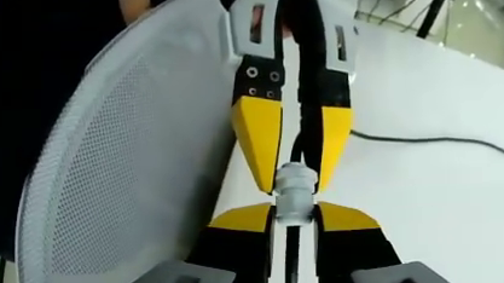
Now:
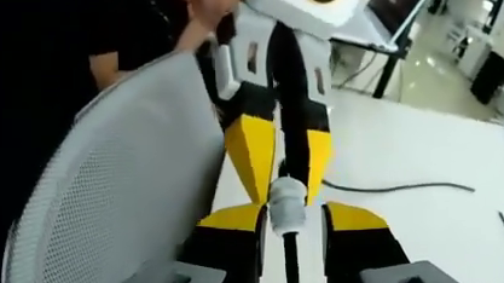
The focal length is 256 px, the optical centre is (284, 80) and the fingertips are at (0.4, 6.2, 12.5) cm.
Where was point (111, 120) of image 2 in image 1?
[128, 62]
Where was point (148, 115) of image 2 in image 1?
[169, 53]
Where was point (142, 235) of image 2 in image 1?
[160, 179]
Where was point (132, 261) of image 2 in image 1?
[149, 210]
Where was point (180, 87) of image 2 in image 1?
[203, 22]
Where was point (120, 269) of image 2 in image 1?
[137, 216]
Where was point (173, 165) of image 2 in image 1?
[196, 104]
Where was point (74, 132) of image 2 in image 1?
[87, 80]
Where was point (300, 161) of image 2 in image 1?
[313, 142]
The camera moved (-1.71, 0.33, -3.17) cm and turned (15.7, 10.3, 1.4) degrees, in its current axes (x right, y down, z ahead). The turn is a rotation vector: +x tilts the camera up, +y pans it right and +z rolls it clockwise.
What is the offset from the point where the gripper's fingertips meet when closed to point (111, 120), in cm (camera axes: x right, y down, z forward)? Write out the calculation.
Same point in image 1: (128, 62)
Lens distortion: too large to triangulate
Depth ≈ 22.1 cm
Right of the camera ≈ -18.1 cm
Down from the camera ≈ 4.1 cm
From the fingertips = (right, down, depth) − fingertips = (-18.1, 4.1, 22.1) − (0.4, 6.2, 12.5) = (-18.5, -2.1, 9.6) cm
Would the fingertips close on that exact spot? no
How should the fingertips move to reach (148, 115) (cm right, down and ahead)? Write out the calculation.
Same point in image 1: (169, 53)
Lens distortion: too large to triangulate
Depth ≈ 27.2 cm
Right of the camera ≈ -16.3 cm
Down from the camera ≈ 4.1 cm
From the fingertips = (right, down, depth) − fingertips = (-16.3, 4.1, 27.2) − (0.4, 6.2, 12.5) = (-16.7, -2.1, 14.7) cm
Would the fingertips close on that exact spot? no
